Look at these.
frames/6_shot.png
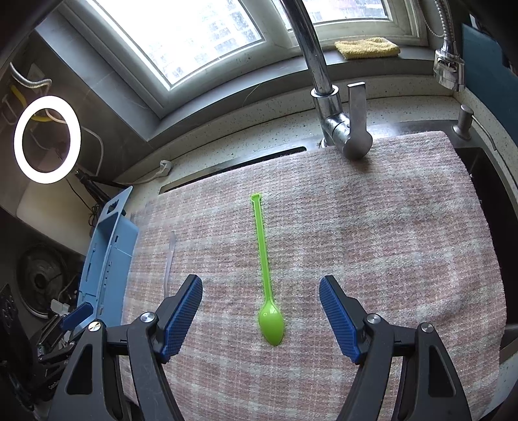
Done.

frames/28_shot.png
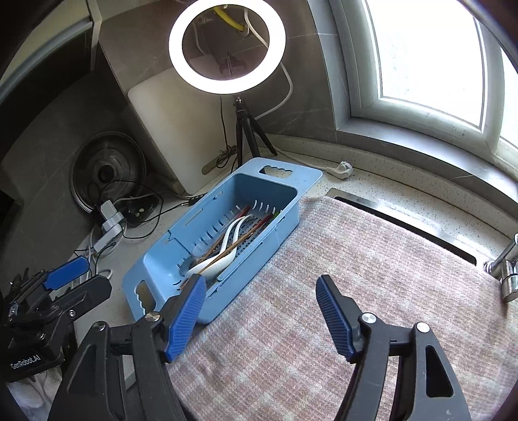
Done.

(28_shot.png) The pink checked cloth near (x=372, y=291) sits 8.7 inches from the camera.
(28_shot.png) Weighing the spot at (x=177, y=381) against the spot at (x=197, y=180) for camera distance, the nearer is the spot at (x=177, y=381).
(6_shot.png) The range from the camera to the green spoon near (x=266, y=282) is 7.7 inches.
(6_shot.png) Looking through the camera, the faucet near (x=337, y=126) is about 7.9 inches away.
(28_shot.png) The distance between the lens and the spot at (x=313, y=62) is 12.0 inches.
